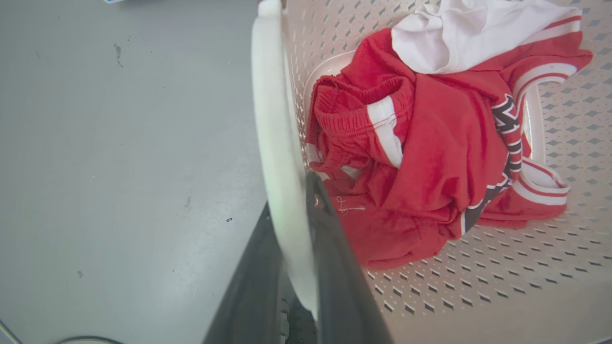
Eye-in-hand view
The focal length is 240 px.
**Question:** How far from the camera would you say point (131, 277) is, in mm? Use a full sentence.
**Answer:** From the viewpoint of this photo, point (131, 277) is 242 millimetres away.

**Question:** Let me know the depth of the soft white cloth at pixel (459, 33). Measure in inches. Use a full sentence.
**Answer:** The soft white cloth at pixel (459, 33) sits 7.4 inches from the camera.

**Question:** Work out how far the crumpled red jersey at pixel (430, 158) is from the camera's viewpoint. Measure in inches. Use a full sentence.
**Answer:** The range from the camera to the crumpled red jersey at pixel (430, 158) is 6.4 inches.

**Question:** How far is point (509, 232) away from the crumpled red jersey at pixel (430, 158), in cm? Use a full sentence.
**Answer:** The segment joining point (509, 232) and the crumpled red jersey at pixel (430, 158) has a length of 13.3 centimetres.

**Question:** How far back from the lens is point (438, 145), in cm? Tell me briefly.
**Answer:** The camera sees point (438, 145) at a depth of 16.3 centimetres.

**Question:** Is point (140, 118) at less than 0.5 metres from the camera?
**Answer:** Yep.

